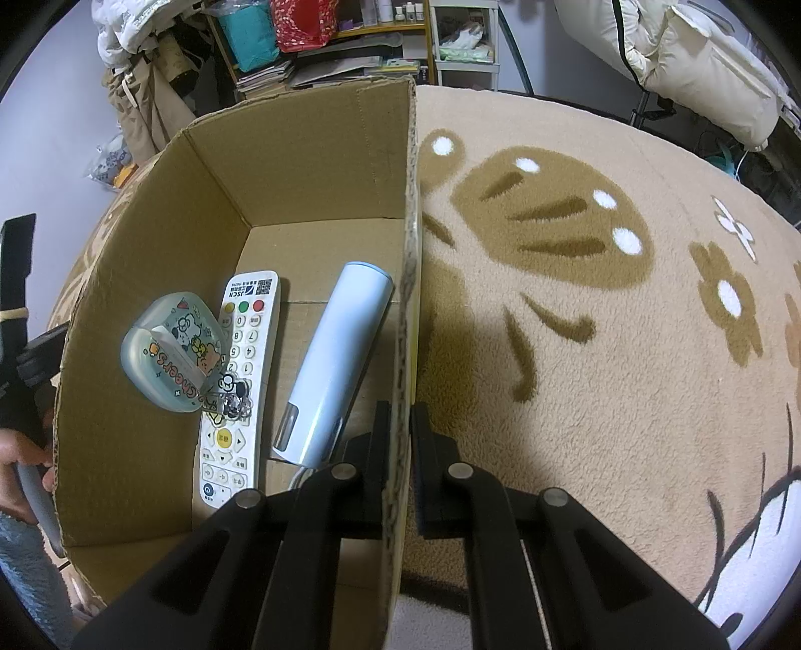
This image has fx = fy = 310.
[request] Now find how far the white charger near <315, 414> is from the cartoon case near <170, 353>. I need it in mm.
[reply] My estimate is 80 mm.
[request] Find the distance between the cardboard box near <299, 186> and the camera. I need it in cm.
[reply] I'd estimate 18.3 cm.
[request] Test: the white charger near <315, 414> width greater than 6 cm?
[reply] No.
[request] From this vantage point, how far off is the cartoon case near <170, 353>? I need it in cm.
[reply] Maybe 12.2 cm.
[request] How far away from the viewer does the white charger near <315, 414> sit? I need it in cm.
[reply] 14.1 cm.
